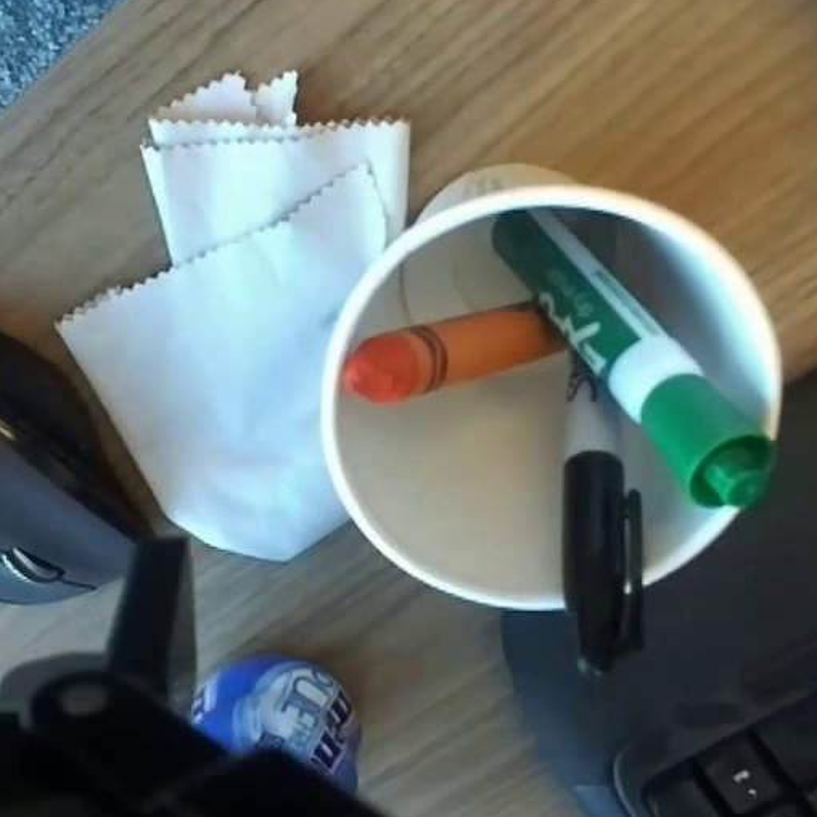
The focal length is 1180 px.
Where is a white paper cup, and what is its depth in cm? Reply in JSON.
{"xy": [404, 534], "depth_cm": 25.8}
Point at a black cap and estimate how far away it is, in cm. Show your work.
Location: (599, 549)
Endpoints: (562, 563), (641, 561)
Size in pixels = √((641 - 562)² + (563 - 561)²) = 79 px
True size ≈ 1.6 cm
Distance from the camera = focal length · true size / size in pixels = 1180 · 1.6 / 79 = 23.9 cm
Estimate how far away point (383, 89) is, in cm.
31.7
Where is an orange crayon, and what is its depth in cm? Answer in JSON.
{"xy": [459, 351], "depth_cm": 25.4}
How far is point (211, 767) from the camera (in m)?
0.098
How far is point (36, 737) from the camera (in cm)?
11.0
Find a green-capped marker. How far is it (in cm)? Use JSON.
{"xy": [613, 325], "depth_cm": 25.3}
